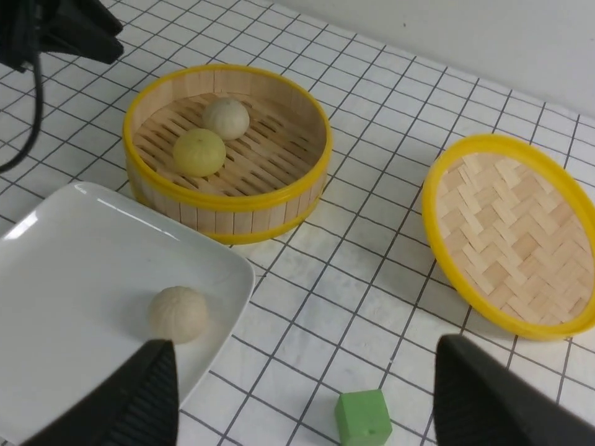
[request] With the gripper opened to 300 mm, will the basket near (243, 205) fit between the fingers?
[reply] Yes
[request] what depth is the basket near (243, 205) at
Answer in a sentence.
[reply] Seen from the camera, the basket near (243, 205) lies at a depth of 542 mm.
